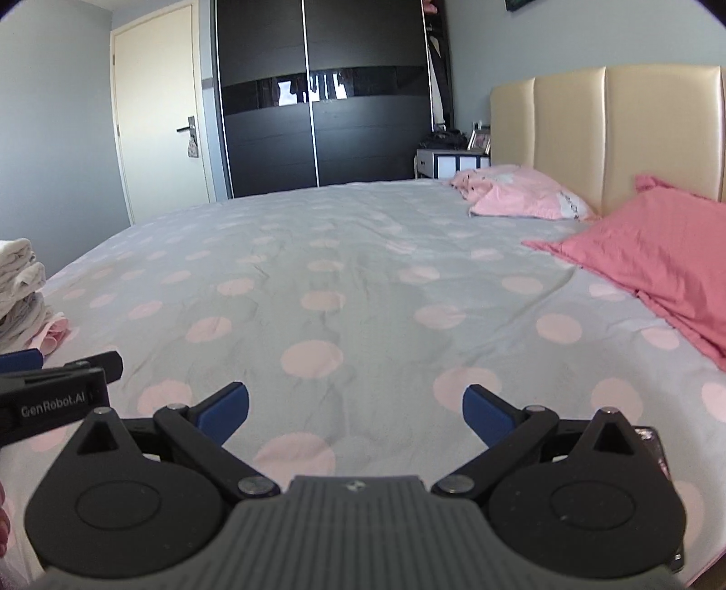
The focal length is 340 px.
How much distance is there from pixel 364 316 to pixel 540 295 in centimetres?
28.2

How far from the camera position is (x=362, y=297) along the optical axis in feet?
1.701

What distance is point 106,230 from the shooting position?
6.614ft

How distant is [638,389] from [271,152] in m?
2.549

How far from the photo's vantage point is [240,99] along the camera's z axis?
81.88 inches

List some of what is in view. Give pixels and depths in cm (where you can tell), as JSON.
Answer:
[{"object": "cream headboard", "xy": [613, 132], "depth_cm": 72.1}, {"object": "nightstand", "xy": [449, 164]}]

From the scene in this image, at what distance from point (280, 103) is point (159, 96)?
0.993m

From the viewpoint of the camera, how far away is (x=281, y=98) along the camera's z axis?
6.925ft

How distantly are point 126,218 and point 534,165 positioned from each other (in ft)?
9.420

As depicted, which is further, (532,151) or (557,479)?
(532,151)

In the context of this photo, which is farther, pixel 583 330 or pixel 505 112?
pixel 505 112

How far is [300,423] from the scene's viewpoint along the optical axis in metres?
0.300

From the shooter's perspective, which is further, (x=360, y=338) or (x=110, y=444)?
(x=360, y=338)

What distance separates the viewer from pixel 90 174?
68.94 inches

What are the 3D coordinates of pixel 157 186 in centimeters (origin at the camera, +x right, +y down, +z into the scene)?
(-161.0, -96.1, 225.0)

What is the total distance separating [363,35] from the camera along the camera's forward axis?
1912 mm

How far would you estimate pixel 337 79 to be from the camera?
2077mm

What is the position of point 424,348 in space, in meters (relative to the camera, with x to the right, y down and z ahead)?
(0.076, 0.048, 0.393)
